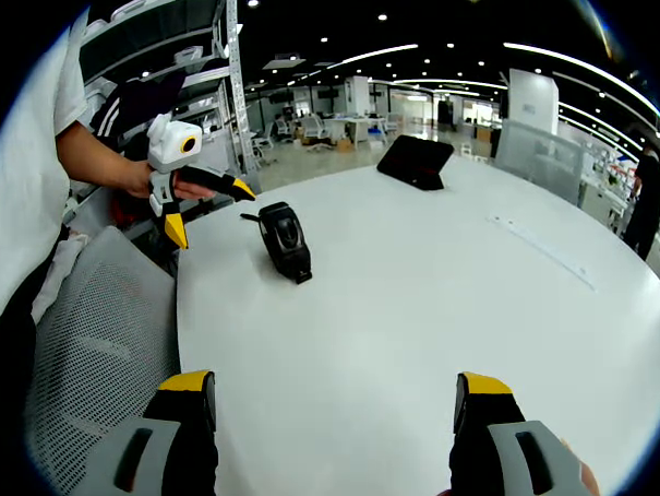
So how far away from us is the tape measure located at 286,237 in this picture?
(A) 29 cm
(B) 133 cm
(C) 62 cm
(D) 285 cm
A
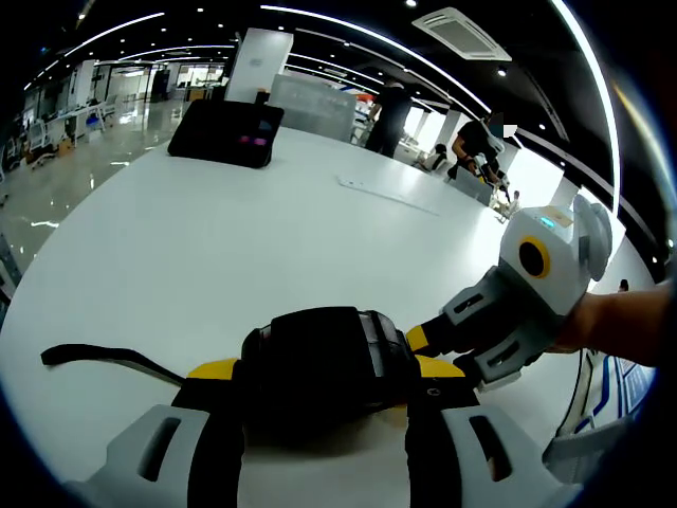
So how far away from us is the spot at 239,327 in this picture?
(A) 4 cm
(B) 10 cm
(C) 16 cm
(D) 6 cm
C
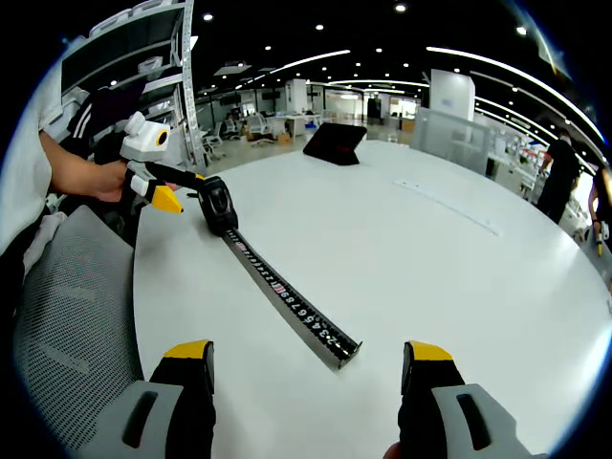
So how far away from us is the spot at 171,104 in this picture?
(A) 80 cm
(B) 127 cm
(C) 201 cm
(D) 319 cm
B
